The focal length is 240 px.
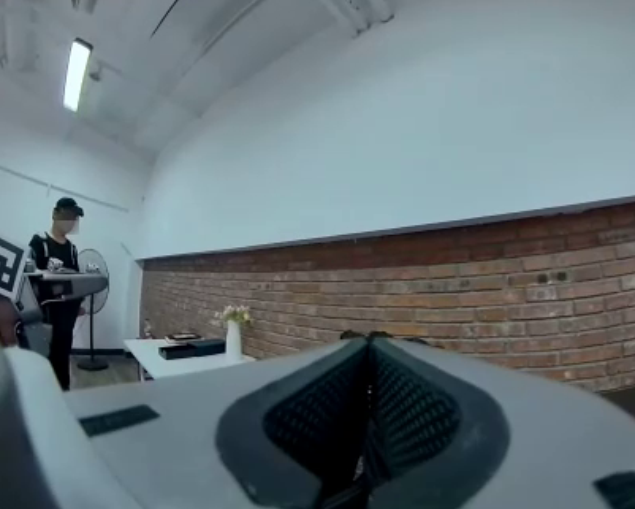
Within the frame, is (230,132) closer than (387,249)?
No

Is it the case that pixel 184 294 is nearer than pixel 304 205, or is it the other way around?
pixel 304 205

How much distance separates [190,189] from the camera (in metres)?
2.128

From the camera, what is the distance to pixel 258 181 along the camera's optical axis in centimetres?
143.2

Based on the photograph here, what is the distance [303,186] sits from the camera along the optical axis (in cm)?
118.1

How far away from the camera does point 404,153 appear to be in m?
0.843

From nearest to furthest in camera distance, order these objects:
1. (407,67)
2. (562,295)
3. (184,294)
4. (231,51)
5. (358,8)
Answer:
(562,295) → (407,67) → (358,8) → (231,51) → (184,294)

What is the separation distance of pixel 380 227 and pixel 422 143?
14.73 inches

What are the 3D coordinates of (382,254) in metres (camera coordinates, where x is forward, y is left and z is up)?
(1.005, -0.276, -0.004)

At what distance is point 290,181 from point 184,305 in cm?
171.3

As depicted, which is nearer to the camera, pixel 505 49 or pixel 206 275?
pixel 505 49

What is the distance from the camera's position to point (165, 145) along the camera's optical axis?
3.009 metres

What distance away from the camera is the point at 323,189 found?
3.585 feet

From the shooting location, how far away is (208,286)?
1954mm

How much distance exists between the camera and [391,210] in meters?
0.862

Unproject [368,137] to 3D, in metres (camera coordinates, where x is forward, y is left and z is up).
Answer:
(0.961, -0.210, 0.519)

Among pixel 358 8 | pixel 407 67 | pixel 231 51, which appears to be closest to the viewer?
pixel 407 67

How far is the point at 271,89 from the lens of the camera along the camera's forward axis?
1.550 metres

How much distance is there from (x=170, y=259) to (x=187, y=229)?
2.787 feet

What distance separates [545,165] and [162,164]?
4.002 metres

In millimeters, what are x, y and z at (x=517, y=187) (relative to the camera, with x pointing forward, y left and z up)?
(571, -630, 197)

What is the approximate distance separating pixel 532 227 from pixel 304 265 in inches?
41.74

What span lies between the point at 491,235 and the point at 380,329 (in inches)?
23.03
